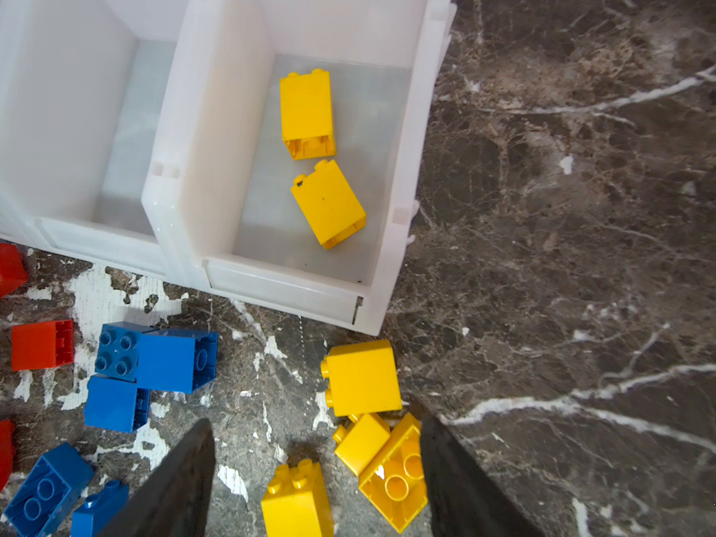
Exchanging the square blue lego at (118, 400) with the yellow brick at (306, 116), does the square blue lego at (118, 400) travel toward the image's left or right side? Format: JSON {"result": "right"}
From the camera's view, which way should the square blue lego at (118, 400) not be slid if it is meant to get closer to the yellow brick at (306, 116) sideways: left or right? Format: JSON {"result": "left"}
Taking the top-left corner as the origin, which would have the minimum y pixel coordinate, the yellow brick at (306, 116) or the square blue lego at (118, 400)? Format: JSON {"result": "the yellow brick"}
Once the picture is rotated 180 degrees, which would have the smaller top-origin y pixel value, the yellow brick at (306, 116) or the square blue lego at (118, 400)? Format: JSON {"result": "the square blue lego"}
